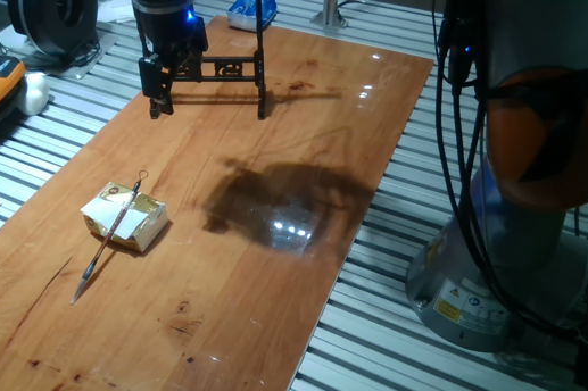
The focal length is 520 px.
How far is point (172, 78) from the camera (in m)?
0.764
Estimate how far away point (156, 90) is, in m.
0.745
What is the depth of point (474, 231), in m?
0.672
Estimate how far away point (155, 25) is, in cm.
70.9
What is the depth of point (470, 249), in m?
0.677
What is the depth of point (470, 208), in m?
0.683
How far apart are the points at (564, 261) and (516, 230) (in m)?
0.075
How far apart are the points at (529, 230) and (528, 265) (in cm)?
4.4
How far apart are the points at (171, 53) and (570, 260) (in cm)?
59.9
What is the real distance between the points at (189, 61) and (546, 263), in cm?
58.4
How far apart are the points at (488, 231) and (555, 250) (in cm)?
8.0
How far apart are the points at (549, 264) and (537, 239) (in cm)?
3.6
